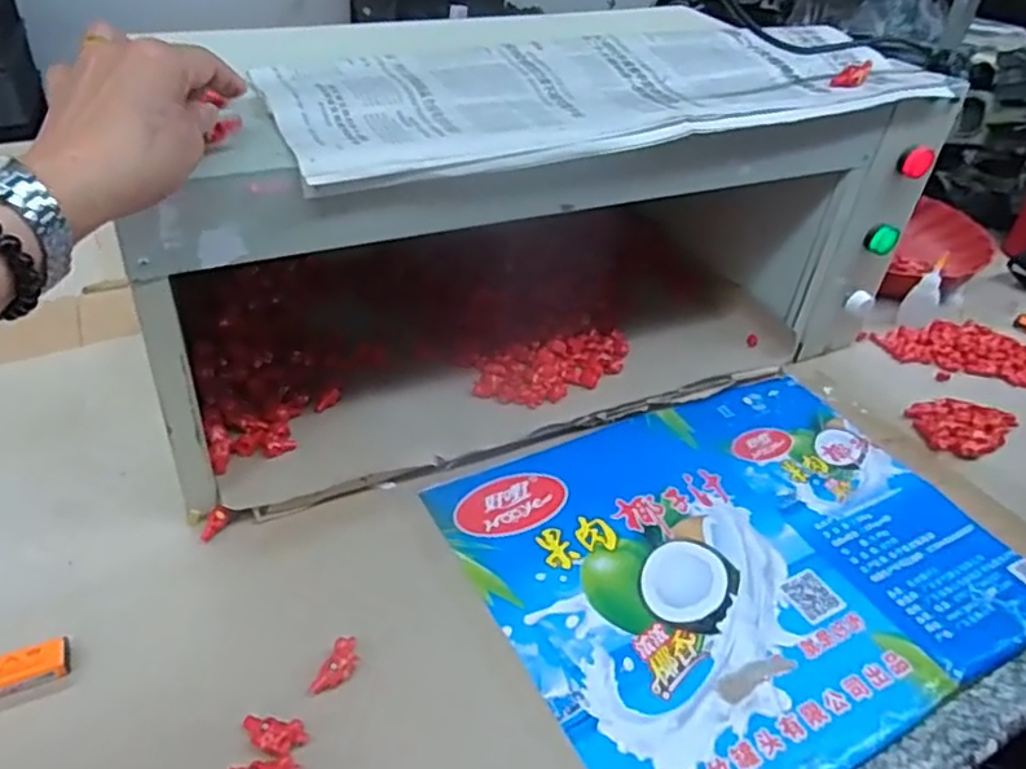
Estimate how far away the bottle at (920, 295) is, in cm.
80.2
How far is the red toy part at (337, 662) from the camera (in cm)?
46.1
